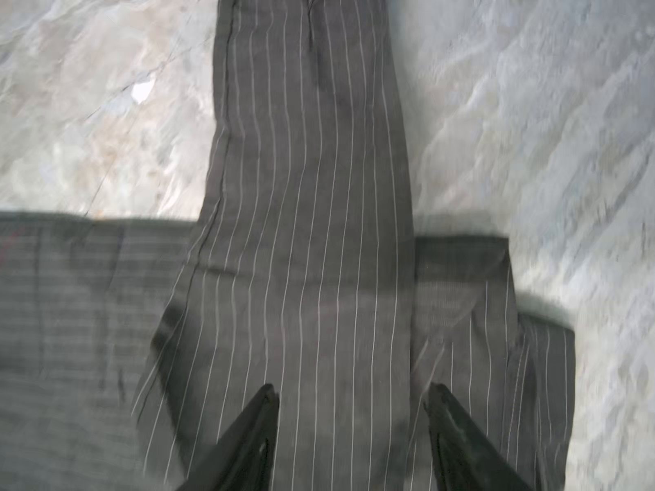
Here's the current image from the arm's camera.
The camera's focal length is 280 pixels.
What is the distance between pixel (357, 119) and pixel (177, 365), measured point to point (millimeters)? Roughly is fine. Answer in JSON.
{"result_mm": 205}

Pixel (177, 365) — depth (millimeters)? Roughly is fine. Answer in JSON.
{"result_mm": 201}

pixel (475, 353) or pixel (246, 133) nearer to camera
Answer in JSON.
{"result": "pixel (475, 353)"}

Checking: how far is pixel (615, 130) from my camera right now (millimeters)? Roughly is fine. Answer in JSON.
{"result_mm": 163}

